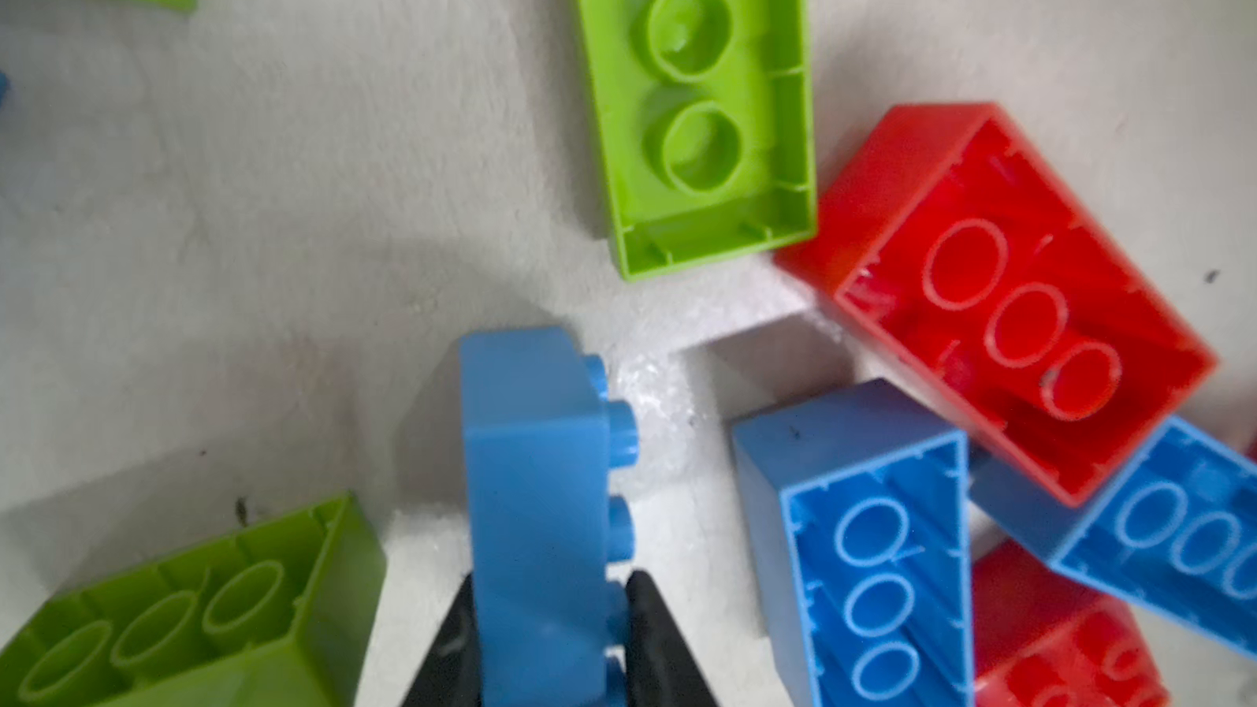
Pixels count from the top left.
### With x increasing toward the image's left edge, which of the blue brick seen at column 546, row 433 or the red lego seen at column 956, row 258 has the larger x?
the blue brick

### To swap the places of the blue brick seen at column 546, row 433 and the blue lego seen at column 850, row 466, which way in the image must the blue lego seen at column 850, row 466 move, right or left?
left

